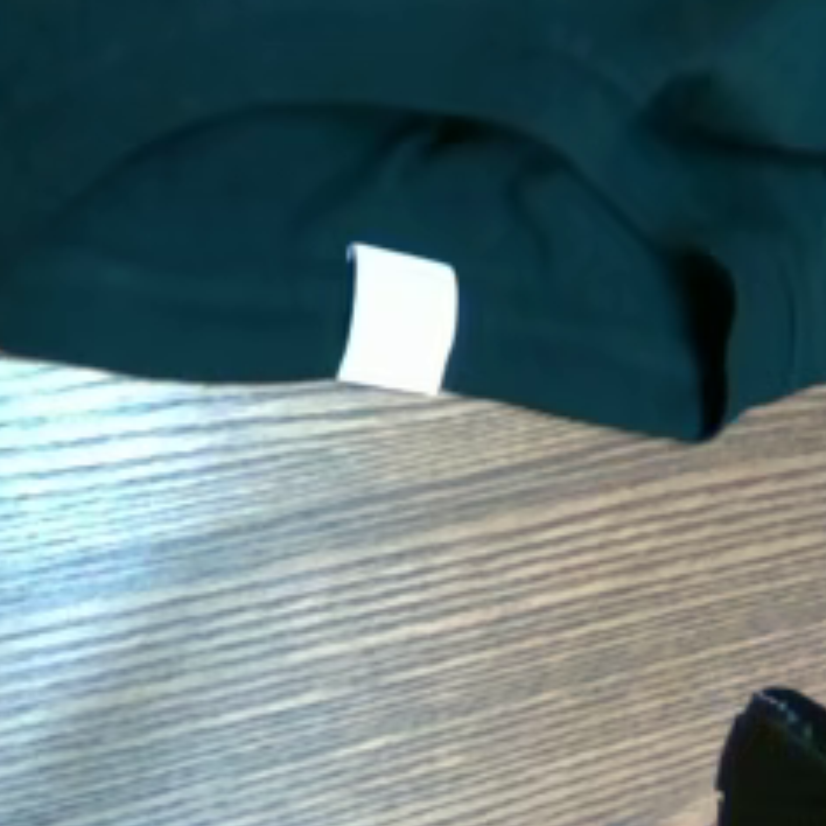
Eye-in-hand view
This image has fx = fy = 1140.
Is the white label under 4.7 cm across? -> Yes.
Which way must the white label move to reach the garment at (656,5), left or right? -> Right.
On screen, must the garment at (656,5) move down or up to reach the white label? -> Down.
